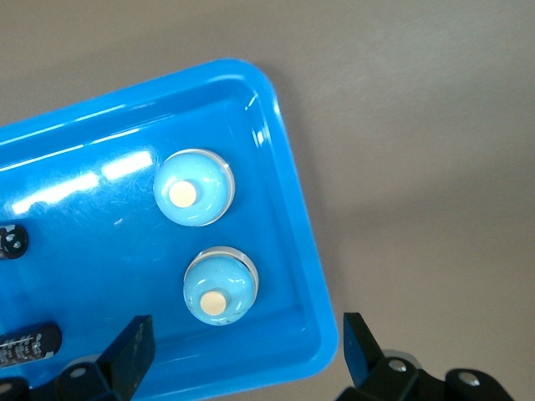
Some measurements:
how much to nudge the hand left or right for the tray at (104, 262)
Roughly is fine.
Left 5in
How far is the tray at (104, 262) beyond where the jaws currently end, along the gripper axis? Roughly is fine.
5in
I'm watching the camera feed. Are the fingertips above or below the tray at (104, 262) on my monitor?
Below
